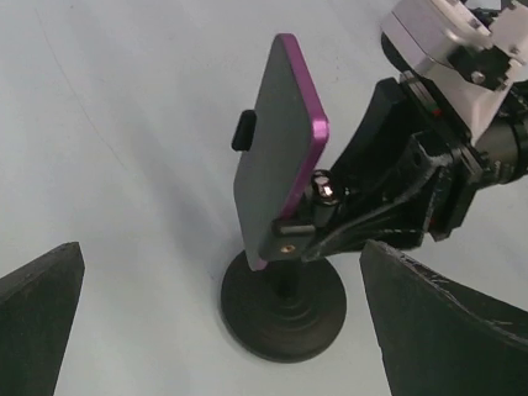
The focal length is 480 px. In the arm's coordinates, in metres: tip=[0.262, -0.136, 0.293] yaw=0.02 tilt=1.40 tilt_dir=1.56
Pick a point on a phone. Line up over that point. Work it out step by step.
Phone: at (281, 152)
Where the gripper would land: (158, 378)
Error right in the picture ≈ 0.046 m
Error up in the picture ≈ 0.083 m
Picture right, in the arm's axes = (cos(yaw), sin(yaw)) = (cos(0.02), sin(0.02)) = (1.000, 0.020)
Picture up, in the arm's axes = (-sin(yaw), cos(yaw)) = (-0.020, 1.000)
Move = error right × picture right + error up × picture up = 0.046 × (1.000, 0.020) + 0.083 × (-0.020, 1.000) = (0.044, 0.084) m
New position = tip + move = (0.262, -0.136) + (0.044, 0.084) = (0.306, -0.052) m
Length of the move = √(0.044² + 0.084²) = 0.095 m
Lined up already (within 0.02 m)? 0.095 ≥ 0.02, so no
